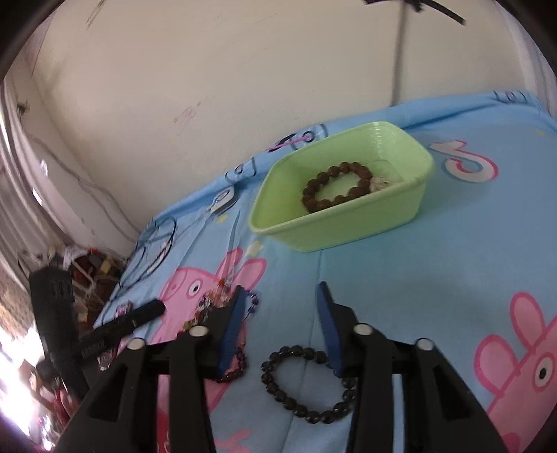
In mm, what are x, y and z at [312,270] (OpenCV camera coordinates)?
(30, 30, 193)

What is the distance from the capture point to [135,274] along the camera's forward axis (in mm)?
480

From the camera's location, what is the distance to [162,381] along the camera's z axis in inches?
7.09

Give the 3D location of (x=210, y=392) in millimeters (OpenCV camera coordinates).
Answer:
(-63, 139, 148)

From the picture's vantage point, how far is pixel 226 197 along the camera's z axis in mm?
426

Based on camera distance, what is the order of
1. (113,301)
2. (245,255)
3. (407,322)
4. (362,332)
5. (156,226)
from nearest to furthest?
(362,332), (407,322), (245,255), (113,301), (156,226)

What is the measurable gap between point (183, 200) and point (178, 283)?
30.8 centimetres

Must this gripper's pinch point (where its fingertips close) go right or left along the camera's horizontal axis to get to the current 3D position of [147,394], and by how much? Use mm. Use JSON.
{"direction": "left", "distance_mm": 46}

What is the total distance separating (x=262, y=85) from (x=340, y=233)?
32.0cm

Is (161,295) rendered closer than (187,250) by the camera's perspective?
Yes

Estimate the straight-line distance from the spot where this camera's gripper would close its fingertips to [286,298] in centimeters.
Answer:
5.9

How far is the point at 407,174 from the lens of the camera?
18.9 cm

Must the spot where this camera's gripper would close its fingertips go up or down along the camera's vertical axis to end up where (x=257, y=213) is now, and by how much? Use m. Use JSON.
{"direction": "up", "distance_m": 0.061}

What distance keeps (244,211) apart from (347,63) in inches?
12.52

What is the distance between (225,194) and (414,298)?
0.402 meters

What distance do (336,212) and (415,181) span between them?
0.064m

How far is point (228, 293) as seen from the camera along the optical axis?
0.760 feet

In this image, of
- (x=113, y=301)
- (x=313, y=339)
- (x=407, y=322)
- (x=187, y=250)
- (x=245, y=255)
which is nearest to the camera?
(x=407, y=322)

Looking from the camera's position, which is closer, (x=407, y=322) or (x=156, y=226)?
(x=407, y=322)

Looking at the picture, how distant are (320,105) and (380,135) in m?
0.154

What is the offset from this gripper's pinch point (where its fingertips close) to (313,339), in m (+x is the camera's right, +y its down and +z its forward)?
(0.024, 0.039, 0.015)

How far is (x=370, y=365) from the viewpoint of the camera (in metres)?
0.057

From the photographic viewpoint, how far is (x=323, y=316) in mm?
99

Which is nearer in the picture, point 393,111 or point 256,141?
point 393,111

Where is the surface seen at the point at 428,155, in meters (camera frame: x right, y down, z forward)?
(0.116, -0.064, 0.129)

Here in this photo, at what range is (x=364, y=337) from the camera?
0.071 m

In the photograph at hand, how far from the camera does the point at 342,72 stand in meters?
0.271
